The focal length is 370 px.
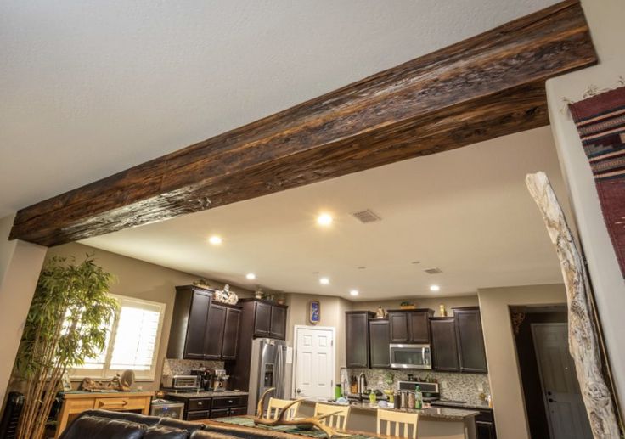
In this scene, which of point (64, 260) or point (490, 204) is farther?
point (64, 260)

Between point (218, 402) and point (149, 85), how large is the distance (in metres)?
4.95

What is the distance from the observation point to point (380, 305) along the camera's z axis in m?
8.31

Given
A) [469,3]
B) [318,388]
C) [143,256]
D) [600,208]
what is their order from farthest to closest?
[318,388] > [143,256] > [469,3] > [600,208]

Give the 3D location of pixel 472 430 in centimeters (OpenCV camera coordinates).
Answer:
(203, 268, 464)

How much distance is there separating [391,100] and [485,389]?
6.74 meters

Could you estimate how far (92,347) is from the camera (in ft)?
13.5

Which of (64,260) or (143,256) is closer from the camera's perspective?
(64,260)

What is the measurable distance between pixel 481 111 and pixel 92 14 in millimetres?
1759

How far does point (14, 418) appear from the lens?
11.7 ft

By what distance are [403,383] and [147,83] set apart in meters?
7.01

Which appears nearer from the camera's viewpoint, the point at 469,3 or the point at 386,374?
the point at 469,3

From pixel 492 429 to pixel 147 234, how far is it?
19.7ft

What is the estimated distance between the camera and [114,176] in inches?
120

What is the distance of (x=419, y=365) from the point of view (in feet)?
22.9

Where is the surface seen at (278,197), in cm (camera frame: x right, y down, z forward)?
(-30, -20, 323)

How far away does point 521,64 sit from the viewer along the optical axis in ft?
4.94

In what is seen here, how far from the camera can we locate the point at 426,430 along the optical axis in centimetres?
431

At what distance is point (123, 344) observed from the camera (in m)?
5.07

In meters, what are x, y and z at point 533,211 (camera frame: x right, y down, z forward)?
(2.02, -0.08, 3.33)

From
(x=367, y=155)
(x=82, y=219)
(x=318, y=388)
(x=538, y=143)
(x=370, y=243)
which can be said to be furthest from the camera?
(x=318, y=388)

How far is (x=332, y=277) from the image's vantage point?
6074mm

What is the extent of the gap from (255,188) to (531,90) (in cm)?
162
